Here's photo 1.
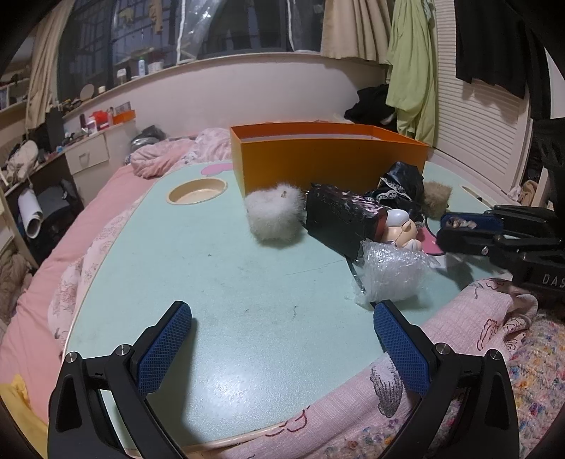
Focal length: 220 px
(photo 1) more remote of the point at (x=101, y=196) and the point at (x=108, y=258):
the point at (x=101, y=196)
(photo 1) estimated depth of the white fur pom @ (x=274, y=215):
165 millimetres
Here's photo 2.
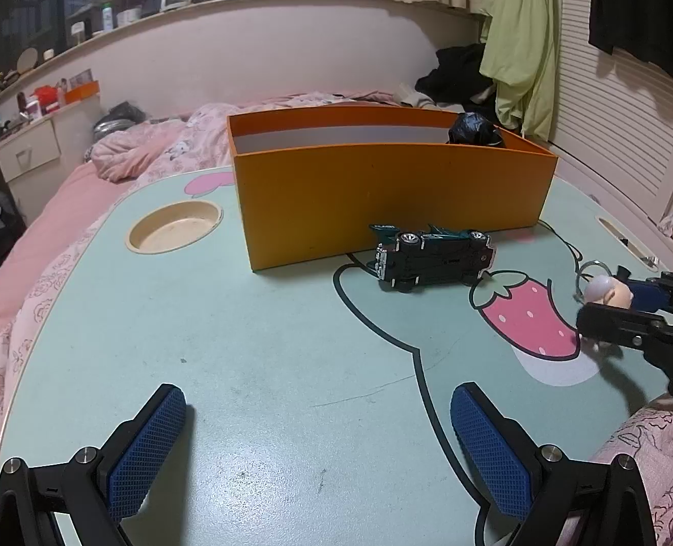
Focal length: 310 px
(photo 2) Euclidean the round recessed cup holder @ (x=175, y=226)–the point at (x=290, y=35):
1335 millimetres
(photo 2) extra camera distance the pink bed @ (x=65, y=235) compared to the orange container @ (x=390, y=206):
369 millimetres
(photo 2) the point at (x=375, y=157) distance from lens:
152 millimetres
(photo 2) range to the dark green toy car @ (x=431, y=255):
159 millimetres
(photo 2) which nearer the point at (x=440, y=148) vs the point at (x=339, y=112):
the point at (x=440, y=148)
